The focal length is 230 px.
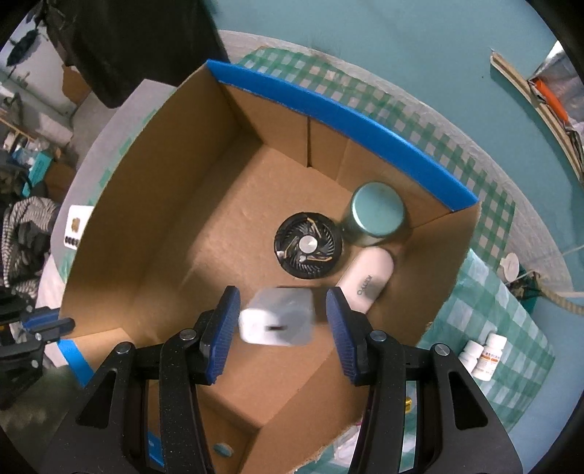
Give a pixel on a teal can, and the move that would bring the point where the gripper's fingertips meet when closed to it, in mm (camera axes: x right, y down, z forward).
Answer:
(376, 215), offset (64, -51, 19)

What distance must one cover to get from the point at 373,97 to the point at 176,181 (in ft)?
2.144

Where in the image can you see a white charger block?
[277, 321]

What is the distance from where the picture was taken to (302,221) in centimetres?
18.9

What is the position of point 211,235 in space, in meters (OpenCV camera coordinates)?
(-0.073, -0.001, 0.225)

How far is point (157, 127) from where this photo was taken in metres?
0.138

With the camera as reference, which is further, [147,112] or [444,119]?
[444,119]

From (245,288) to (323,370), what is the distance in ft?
0.358

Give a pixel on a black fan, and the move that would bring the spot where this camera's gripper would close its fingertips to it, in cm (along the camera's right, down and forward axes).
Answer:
(308, 244), offset (2.0, -2.9, 5.5)

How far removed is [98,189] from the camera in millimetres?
260

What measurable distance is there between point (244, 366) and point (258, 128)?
0.790 ft

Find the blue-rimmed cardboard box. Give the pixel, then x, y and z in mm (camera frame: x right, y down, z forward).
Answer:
(329, 109), at (28, -76, 119)

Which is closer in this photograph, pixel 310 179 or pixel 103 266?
pixel 103 266

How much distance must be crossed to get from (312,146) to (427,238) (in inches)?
4.78

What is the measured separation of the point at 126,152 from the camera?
12.7 centimetres

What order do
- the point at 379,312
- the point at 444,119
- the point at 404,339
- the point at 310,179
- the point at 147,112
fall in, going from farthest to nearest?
the point at 444,119 → the point at 147,112 → the point at 310,179 → the point at 379,312 → the point at 404,339

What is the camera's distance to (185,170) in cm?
20.1

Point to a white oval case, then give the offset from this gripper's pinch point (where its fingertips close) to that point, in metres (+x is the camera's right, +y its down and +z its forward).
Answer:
[365, 284], offset (0.067, 0.004, 0.046)

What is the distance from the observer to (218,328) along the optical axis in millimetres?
80

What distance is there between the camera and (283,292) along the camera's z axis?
0.614 ft

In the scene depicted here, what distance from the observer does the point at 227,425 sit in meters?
0.185

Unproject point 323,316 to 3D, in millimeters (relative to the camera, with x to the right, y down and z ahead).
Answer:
(38, 76, 201)
